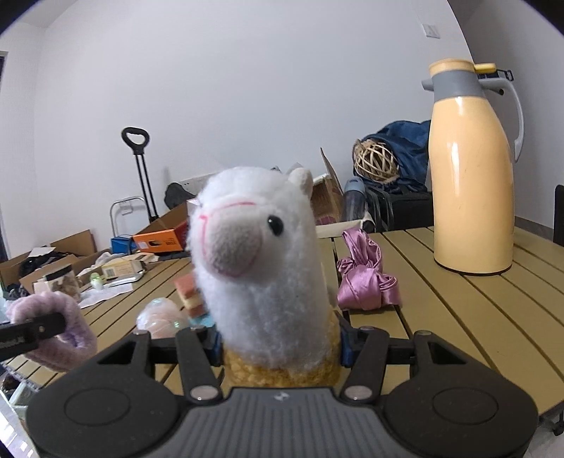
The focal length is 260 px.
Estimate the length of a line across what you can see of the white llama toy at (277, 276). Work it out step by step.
True size ≈ 4.1 cm
Endpoints: (200, 291), (322, 269)
Size in the image = sqrt((322 - 200)^2 + (291 - 269)^2) = 124 px
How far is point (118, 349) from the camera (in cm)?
7.3
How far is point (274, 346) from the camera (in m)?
0.084
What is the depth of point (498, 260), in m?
0.279
